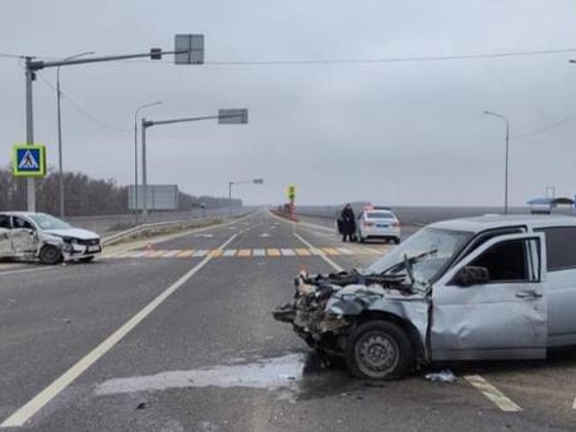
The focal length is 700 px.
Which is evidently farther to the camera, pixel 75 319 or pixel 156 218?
pixel 156 218

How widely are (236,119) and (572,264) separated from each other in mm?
28691

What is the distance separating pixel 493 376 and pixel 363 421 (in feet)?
6.39

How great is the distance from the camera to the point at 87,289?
48.9ft

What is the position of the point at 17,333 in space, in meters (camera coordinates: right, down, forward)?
(-3.66, 1.59, 9.75)

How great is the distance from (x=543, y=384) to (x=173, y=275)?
41.1 feet

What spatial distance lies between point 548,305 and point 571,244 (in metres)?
0.82

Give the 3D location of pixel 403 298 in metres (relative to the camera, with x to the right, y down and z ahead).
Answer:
(1.11, 0.80, 6.70)

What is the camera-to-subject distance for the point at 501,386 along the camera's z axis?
640cm

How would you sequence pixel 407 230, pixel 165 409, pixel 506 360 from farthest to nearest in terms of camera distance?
pixel 407 230
pixel 506 360
pixel 165 409

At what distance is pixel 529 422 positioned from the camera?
5.34 meters

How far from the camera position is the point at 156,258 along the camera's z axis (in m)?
24.6

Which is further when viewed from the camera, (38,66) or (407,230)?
(407,230)

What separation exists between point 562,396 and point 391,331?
5.33 feet

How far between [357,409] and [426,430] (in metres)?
0.74

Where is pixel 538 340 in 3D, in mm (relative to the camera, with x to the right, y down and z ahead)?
(2470, 1233, 6799)

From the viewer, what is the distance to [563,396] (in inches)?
237

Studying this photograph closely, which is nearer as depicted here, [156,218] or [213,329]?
[213,329]

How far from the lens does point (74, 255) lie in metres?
21.8

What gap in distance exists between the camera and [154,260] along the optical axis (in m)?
23.4

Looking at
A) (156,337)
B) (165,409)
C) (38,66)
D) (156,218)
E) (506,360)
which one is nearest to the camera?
(165,409)

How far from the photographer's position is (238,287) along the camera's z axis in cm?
1513

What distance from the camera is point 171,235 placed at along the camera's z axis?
46.7 m
